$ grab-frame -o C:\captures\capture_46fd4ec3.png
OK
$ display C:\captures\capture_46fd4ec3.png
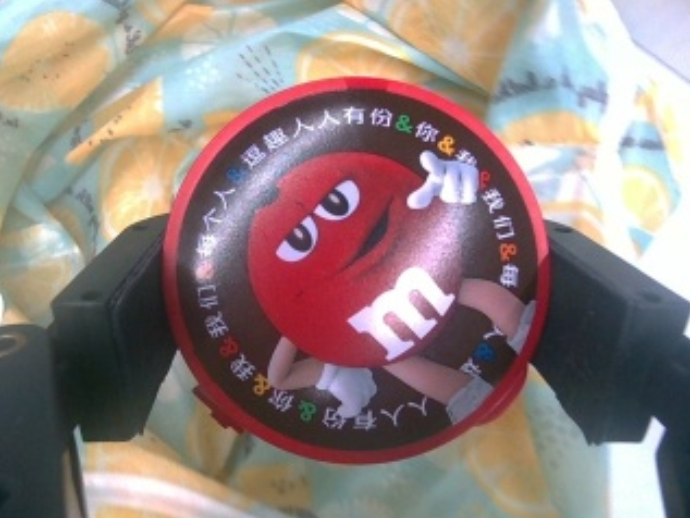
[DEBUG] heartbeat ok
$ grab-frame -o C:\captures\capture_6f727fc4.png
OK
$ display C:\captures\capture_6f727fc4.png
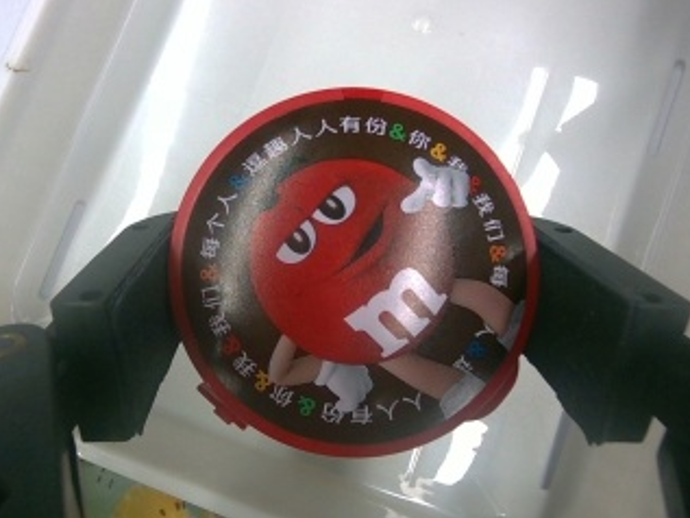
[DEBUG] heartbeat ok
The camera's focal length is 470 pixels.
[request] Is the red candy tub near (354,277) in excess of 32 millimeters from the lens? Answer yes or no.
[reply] yes
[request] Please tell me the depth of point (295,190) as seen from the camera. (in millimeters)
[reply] 75
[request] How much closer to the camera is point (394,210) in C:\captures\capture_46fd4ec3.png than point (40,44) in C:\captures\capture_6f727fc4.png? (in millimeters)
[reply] 39
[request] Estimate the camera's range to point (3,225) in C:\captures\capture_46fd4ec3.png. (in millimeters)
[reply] 166
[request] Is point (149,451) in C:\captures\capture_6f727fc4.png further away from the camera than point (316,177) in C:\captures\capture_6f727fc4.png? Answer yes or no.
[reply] yes
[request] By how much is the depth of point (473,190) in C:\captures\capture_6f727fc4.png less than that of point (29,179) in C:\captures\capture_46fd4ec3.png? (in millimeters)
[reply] 96
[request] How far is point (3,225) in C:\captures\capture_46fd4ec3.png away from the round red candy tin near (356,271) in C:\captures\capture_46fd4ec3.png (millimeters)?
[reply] 151
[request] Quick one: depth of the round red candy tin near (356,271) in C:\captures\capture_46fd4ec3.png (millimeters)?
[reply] 87
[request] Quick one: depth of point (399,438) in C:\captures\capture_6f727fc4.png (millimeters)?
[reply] 73
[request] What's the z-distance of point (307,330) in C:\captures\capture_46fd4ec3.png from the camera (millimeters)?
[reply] 87
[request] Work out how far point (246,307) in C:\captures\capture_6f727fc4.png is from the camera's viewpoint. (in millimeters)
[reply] 73
